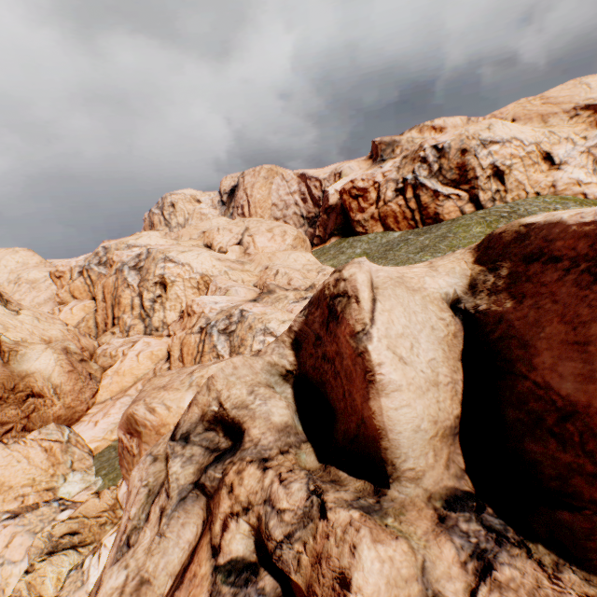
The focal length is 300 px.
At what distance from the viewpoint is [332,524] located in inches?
106

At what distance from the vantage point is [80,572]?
5.95m

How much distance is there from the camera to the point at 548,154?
4847 cm

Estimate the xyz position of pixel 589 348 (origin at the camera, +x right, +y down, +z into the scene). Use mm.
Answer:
(2489, 427, 2557)

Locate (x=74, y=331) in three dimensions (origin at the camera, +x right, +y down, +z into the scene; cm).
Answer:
(-2499, 369, 3325)

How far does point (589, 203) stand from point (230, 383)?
58.8m

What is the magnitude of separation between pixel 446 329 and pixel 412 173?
183 ft

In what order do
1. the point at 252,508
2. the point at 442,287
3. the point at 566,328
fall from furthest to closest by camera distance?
the point at 442,287
the point at 252,508
the point at 566,328

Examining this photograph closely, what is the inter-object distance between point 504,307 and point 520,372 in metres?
0.78

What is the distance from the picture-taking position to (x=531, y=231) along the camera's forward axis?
3771mm

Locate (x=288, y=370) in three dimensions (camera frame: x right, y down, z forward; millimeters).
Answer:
(-173, 1277, 5273)

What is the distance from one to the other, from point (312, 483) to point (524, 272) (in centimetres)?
359

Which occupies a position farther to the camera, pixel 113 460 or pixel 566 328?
pixel 113 460

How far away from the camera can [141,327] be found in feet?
139

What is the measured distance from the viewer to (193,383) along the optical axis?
7789mm

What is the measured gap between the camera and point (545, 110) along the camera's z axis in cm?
5591

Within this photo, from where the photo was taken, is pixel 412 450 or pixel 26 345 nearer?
pixel 412 450

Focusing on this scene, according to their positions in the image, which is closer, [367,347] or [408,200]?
[367,347]

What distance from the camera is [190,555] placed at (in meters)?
3.89

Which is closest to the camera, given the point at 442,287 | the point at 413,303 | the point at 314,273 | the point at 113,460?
the point at 413,303

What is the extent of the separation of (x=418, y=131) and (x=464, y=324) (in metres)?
80.9

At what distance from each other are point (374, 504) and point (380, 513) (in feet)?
0.50

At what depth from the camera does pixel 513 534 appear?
8.49 ft
